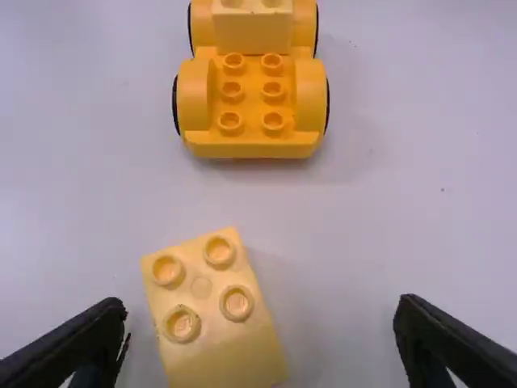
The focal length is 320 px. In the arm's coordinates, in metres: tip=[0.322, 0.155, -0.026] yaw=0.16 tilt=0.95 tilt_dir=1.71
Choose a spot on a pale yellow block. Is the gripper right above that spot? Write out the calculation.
Pale yellow block: at (252, 31)
Spot straight below the gripper: (261, 314)
Offset right in the image: about -0.003 m
Offset up in the image: about 0.108 m
Image right, in the arm's axes = (cos(yaw), sin(yaw)) = (cos(0.16), sin(0.16)) = (0.987, 0.159)
Image up, in the arm's axes = (-sin(yaw), cos(yaw)) = (-0.159, 0.987)
Move = offset right * image right + offset up * image up = -0.003 * (0.987, 0.159) + 0.108 * (-0.159, 0.987) = (-0.020, 0.106) m
Goal = tip + move = (0.322, 0.155) + (-0.020, 0.106) = (0.302, 0.261) m
Distance to move = sqrt((-0.020)^2 + 0.106^2) = 0.108 m
Lined up (within 0.02 m)? 0.108 >= 0.02, so no
